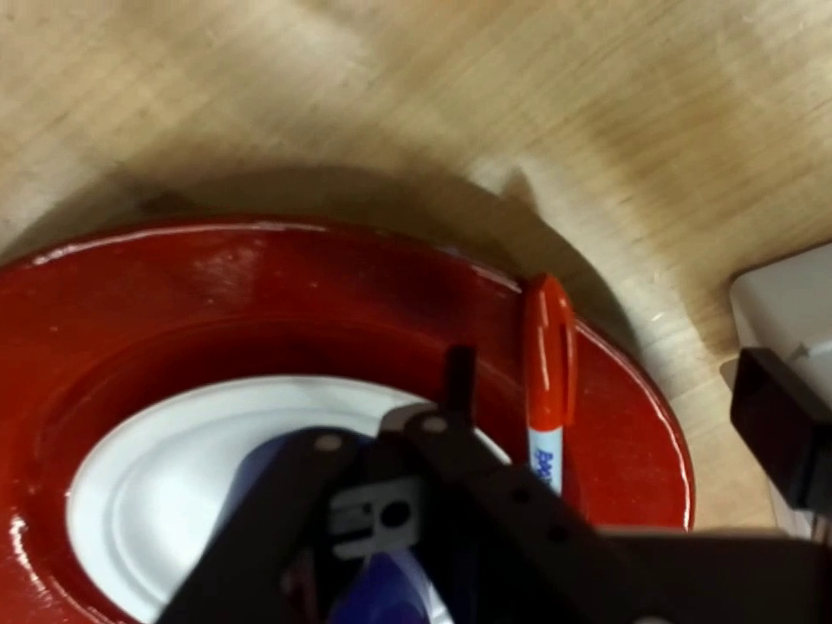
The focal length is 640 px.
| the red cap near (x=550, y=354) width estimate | 14 mm |
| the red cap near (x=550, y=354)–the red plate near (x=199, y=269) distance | 89 mm |
